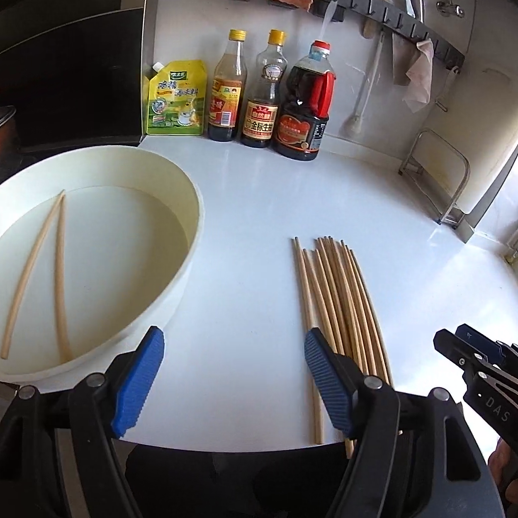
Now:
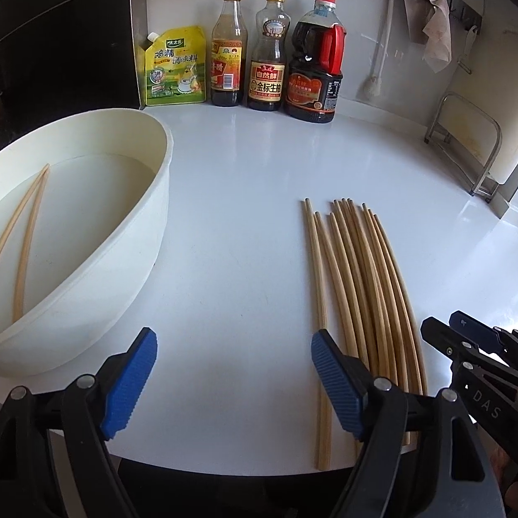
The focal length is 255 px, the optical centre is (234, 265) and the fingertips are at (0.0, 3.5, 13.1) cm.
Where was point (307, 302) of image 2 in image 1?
[298, 325]
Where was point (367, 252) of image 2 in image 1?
[344, 282]
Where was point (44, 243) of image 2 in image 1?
[78, 268]
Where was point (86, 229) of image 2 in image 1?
[118, 259]
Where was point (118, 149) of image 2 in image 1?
[134, 184]
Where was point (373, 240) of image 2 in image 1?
[349, 272]
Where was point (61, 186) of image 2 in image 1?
[82, 214]
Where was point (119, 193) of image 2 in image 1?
[143, 228]
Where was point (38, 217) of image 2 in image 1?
[66, 242]
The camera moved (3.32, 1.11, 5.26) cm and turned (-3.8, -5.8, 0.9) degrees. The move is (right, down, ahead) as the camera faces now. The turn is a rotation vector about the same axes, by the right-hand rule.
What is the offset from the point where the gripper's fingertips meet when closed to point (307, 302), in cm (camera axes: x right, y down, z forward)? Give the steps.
In image 1: (298, 325)
Lens distortion: small
Without the rotation = (298, 325) rotated by (3.8, 5.8, -0.9) degrees = (326, 308)
Shift in x = 326 - 307 = 19 px
Pixels from centre = 326 - 234 = 92 px
Depth = (focal length × move right - pixels from centre × move ahead) / shift = (255 × 3.32 - 92 × 5.26) / 19 = (846.6 - 483.92) / 19 = 362.68 / 19 = 19.1 cm
Right of the camera ≈ 5.7 cm
Down from the camera ≈ 2.9 cm
From the fingertips = (right, down, depth) - fingertips = (5.7, 2.9, 19.1) - (0.0, 3.5, 13.1) = (5.7, -0.6, 6.0) cm
Between the fingers? no
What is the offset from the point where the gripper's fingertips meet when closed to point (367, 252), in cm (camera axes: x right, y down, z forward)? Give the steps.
In image 1: (344, 282)
Lens distortion: too large to triangulate
Depth ≈ 20.1 cm
Right of the camera ≈ 11.6 cm
Down from the camera ≈ -1.2 cm
From the fingertips = (right, down, depth) - fingertips = (11.6, -1.2, 20.1) - (0.0, 3.5, 13.1) = (11.6, -4.7, 7.0) cm
Between the fingers? no
